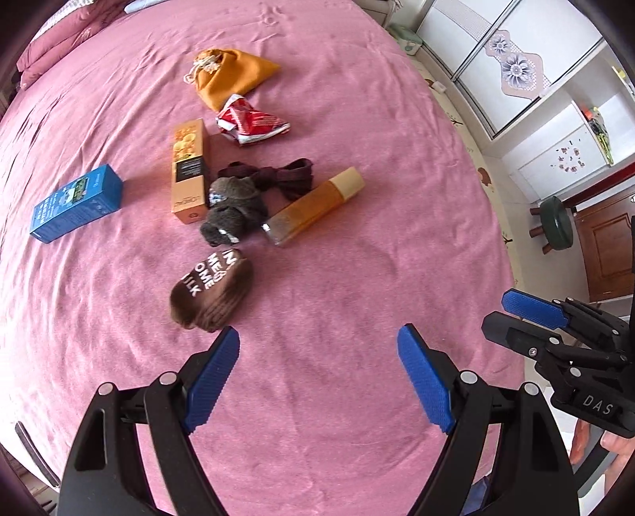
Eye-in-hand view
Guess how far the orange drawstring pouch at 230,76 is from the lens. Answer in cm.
25.9 cm
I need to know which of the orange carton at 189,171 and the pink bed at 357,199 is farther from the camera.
The pink bed
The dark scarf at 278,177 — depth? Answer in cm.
24.5 cm
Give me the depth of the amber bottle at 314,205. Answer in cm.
23.7 cm
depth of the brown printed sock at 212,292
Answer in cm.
21.4 cm
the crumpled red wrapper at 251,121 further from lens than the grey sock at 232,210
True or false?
True
